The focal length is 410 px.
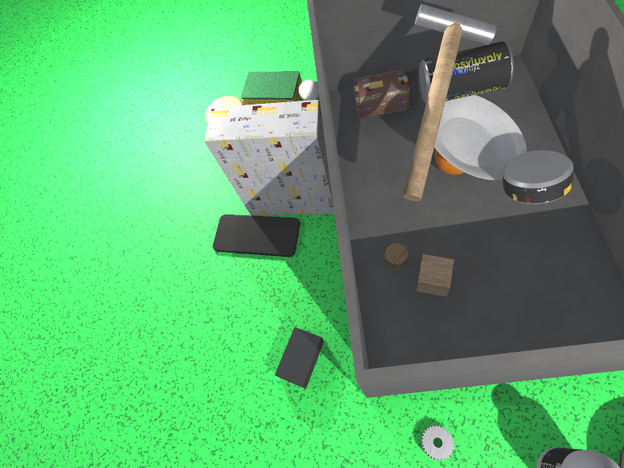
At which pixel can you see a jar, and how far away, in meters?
(385, 93), 0.731 meters

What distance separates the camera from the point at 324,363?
0.61 meters

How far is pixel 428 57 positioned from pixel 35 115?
902mm

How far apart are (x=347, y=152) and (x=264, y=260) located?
258mm

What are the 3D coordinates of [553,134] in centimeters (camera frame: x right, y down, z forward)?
(42.1, -17.4, 70.9)

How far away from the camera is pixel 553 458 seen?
0.47 meters

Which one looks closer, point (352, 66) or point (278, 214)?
point (278, 214)

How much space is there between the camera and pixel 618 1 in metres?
0.82

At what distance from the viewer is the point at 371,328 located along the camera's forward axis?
61.6cm

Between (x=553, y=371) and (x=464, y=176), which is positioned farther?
(x=464, y=176)

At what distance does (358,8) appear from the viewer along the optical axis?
2.240 feet

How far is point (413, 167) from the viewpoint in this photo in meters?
0.54

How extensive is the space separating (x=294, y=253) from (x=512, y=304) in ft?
1.13

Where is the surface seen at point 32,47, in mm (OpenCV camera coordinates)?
(-749, -500, 1088)

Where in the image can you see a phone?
[257,235]

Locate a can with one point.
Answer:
[537,177]

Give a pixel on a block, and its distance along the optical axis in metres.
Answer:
[435, 275], 0.590 metres

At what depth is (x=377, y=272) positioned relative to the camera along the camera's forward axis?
65.3 cm

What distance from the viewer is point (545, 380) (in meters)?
0.55

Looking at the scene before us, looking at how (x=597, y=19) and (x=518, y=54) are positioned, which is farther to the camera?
(x=518, y=54)

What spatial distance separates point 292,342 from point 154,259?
1.024 ft
